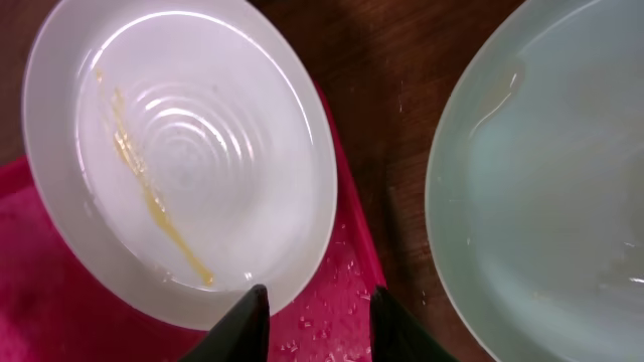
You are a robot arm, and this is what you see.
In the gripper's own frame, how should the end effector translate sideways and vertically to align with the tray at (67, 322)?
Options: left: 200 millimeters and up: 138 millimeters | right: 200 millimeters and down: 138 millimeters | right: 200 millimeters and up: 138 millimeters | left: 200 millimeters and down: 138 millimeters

left: 200 millimeters and down: 138 millimeters

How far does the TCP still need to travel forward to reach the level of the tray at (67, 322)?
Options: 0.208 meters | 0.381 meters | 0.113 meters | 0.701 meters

0.113 meters

